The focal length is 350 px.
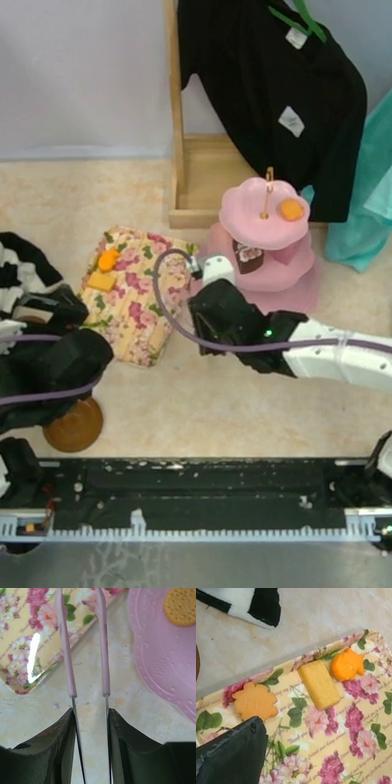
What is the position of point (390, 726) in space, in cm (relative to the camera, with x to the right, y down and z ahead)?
(13.0, 5.5, 45.9)

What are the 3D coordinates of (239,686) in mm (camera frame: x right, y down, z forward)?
(-50, 0, 351)

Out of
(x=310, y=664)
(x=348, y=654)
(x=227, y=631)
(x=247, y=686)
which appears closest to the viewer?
(x=247, y=686)

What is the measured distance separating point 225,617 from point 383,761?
25.4 centimetres

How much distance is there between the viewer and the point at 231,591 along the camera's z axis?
37.3cm

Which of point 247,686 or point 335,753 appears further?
point 335,753

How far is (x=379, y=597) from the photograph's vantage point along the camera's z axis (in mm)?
545

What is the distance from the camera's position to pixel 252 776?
0.443 feet

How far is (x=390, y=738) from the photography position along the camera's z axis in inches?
17.77

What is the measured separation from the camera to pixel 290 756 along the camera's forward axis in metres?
0.368

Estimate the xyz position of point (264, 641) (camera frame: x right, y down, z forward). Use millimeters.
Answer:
(-31, -50, 401)

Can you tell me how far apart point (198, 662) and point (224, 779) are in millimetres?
245

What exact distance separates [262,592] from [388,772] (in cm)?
26.5

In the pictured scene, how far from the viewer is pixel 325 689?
0.407m

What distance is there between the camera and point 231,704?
0.355m

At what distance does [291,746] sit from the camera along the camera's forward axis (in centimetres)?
37.3

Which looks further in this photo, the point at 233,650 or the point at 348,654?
the point at 348,654

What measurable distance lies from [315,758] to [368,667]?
160 millimetres

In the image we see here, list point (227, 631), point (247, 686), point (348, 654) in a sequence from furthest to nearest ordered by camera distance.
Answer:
point (348, 654)
point (227, 631)
point (247, 686)

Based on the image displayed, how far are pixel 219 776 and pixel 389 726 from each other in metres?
0.381

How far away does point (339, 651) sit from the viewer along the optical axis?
454mm

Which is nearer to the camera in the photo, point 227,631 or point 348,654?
point 227,631

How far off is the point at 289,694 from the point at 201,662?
96 millimetres
